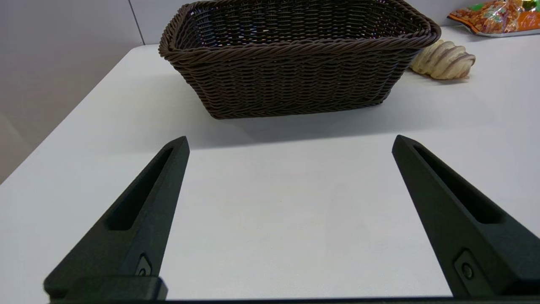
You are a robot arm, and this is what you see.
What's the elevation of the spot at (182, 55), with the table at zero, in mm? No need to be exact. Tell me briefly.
Its height is 100mm.
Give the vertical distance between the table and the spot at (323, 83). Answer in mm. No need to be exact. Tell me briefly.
Its height is 49mm.
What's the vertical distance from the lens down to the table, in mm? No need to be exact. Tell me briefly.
The camera is at 197mm.
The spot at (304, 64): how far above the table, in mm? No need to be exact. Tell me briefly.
Its height is 79mm.
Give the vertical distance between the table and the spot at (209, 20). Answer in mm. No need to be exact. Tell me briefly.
Its height is 85mm.
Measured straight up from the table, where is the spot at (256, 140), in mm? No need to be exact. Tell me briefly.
Its height is 0mm.
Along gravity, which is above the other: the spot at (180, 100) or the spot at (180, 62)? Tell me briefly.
It's the spot at (180, 62).
